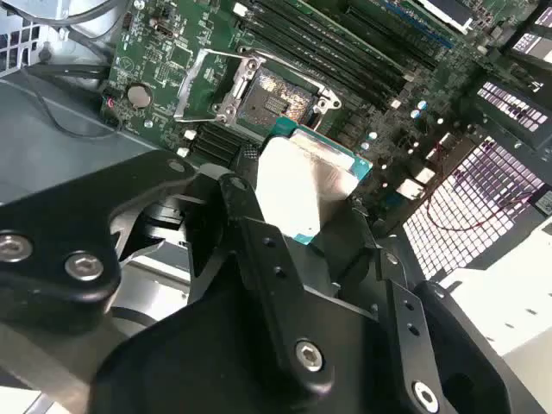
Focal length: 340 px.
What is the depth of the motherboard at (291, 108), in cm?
31.4
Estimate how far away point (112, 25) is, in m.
0.290
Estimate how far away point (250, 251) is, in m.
0.081
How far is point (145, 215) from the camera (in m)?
0.102
